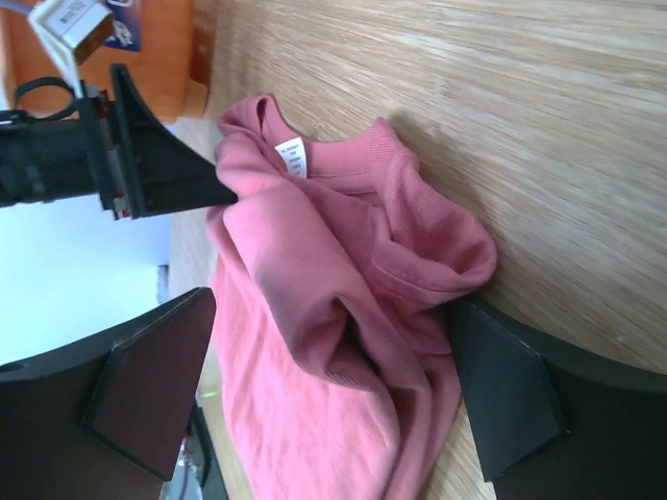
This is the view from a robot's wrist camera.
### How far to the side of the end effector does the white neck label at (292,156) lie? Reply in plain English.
2.2 centimeters to the left or so.

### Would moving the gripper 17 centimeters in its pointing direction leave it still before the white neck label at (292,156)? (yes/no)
No

